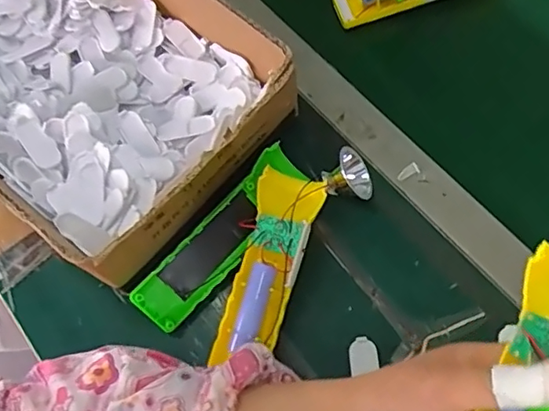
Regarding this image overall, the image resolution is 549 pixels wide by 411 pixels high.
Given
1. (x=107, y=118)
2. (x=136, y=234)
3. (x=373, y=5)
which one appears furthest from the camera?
(x=373, y=5)

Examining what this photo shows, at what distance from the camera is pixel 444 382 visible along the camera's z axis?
0.925 feet

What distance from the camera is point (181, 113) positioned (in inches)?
17.96

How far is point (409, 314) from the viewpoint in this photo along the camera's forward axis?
1.365 feet

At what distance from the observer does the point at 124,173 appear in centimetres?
42.2

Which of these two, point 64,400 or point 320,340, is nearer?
point 64,400

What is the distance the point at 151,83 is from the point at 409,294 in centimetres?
27.5

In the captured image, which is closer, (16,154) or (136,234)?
(136,234)

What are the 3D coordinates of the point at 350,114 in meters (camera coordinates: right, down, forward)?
(0.065, -0.077, 0.477)

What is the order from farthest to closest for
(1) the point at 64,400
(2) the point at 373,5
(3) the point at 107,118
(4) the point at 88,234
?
(2) the point at 373,5
(3) the point at 107,118
(4) the point at 88,234
(1) the point at 64,400

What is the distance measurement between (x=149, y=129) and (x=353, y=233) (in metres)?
0.180

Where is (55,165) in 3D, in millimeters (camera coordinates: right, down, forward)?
(-164, -30, 432)

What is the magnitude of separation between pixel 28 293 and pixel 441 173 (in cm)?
34.4

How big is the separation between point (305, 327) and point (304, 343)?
0.037ft

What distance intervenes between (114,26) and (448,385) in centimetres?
39.8

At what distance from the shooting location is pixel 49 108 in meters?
0.452

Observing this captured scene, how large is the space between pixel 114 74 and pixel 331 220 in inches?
8.67

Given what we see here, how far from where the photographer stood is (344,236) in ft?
1.453

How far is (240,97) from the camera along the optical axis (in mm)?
457

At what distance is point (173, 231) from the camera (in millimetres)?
415

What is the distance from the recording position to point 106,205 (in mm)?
420

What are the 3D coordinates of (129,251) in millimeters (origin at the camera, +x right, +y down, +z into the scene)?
(-98, 31, 386)
